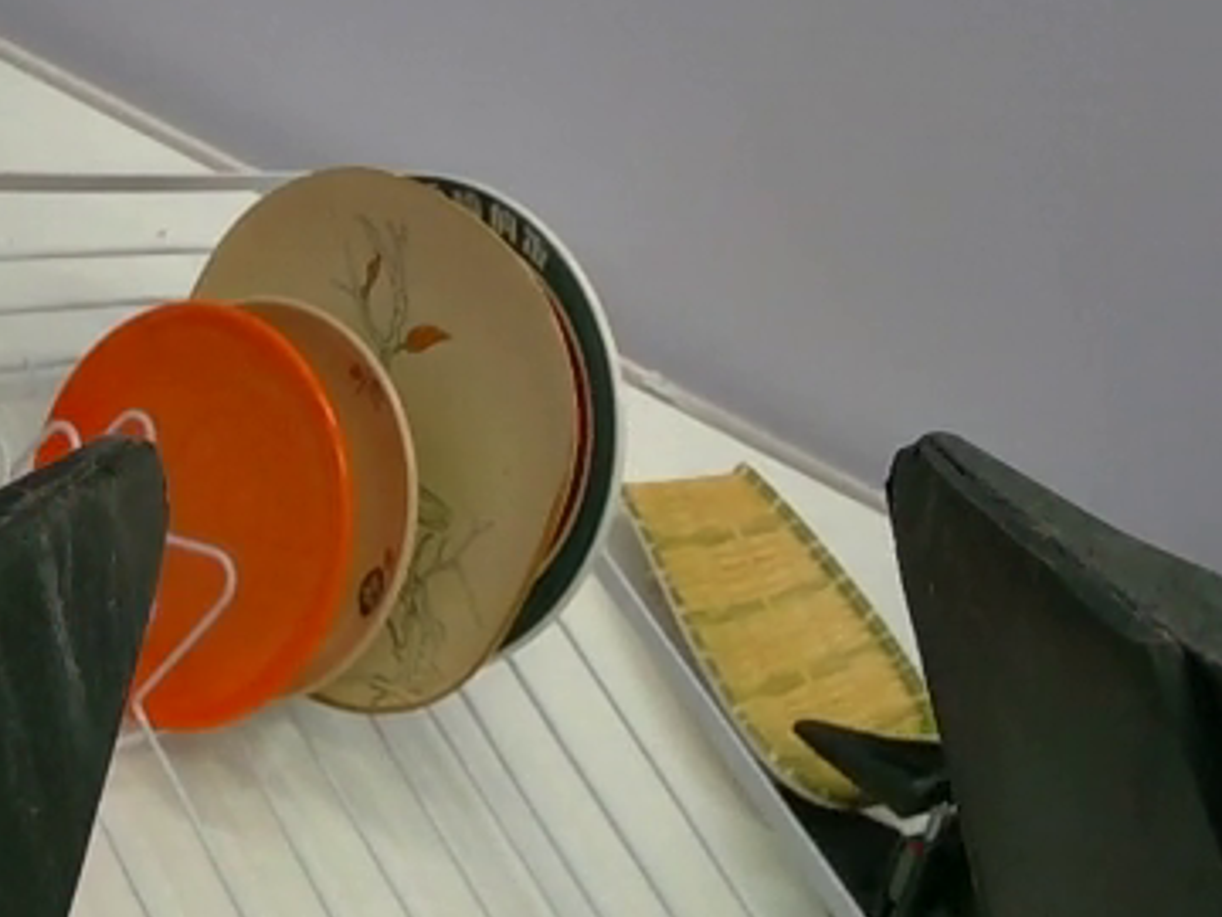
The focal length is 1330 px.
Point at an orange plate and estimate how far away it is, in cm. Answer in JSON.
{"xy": [205, 382], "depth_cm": 46.5}
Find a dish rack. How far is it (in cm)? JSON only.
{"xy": [538, 891], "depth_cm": 53.8}
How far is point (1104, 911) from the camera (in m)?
0.094
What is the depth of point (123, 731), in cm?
47.8
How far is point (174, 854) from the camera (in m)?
0.456
